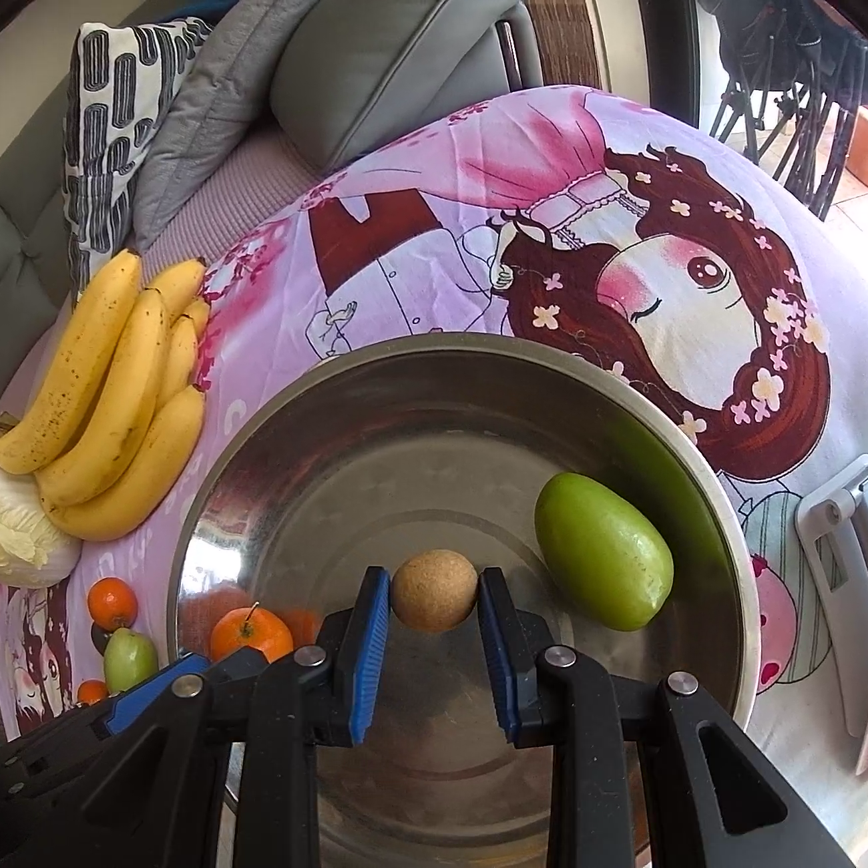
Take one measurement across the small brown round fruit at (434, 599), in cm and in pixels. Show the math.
Physical span ≈ 2.5 cm
Edge pixels: (434, 549), (434, 632)
Span in pixels = 632 − 549 = 83 px
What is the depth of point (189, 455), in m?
0.232
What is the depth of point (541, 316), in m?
0.166
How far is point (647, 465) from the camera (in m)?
0.122
